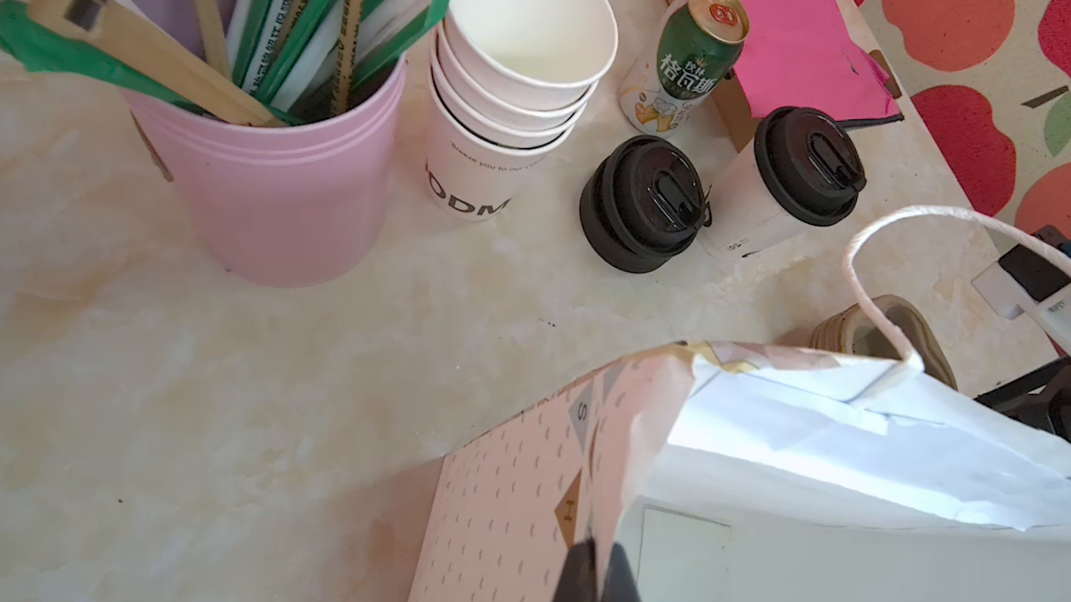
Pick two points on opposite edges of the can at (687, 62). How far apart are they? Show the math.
Physical size ≈ 5.7 cm
Edge pixels: (654, 41), (717, 82)
Size in pixels = √((717 - 654)² + (82 - 41)²) = 75 px
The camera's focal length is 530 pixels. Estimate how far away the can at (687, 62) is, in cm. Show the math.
Depth = focal length · physical size / size in pixels = 530 · 5.7 / 75 = 40.3 cm
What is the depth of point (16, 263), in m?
0.28
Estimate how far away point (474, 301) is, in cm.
36.6
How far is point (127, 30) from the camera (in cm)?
14.0
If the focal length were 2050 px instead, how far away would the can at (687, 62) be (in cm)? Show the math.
Depth = focal length · physical size / size in pixels = 2050 · 5.7 / 75 = 155.8 cm
